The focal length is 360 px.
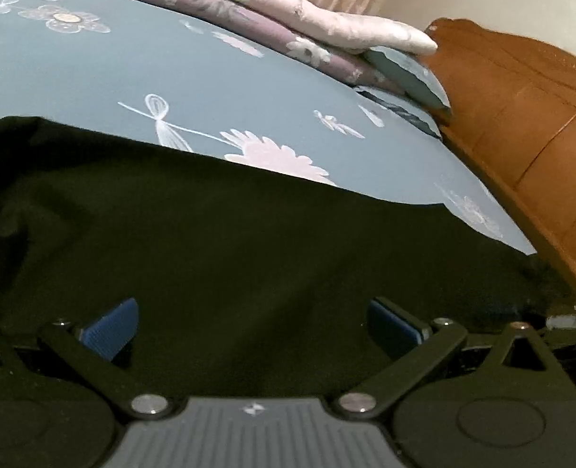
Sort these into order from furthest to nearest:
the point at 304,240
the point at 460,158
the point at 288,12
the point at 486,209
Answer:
the point at 460,158 → the point at 288,12 → the point at 486,209 → the point at 304,240

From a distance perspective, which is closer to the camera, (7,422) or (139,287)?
(7,422)

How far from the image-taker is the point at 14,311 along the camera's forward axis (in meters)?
0.124

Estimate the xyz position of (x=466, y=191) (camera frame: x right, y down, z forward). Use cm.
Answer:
(48.0, -10.5, 85.3)

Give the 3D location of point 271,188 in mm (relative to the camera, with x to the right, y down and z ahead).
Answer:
(-14, -40, 309)

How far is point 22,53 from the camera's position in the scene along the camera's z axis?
290 mm

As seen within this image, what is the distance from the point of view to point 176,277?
197 mm

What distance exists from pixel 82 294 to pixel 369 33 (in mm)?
1231

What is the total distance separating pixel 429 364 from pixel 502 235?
0.829 metres

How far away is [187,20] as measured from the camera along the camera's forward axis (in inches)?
32.18

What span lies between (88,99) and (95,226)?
0.182 metres

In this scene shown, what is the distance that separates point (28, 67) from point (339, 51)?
1.083 m

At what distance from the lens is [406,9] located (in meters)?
2.036

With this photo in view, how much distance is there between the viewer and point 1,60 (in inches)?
10.13

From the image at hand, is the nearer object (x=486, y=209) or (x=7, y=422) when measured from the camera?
(x=7, y=422)

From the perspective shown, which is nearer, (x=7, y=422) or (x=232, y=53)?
(x=7, y=422)

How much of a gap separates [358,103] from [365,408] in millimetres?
987

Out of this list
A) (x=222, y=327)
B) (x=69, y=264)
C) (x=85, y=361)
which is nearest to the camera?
(x=85, y=361)

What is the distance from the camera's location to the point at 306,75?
90.5 cm

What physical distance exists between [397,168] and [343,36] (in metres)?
0.702

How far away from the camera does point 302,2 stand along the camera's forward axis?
1008 millimetres

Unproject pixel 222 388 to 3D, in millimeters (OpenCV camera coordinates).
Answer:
(-31, 77, 161)

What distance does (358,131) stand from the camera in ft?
2.271
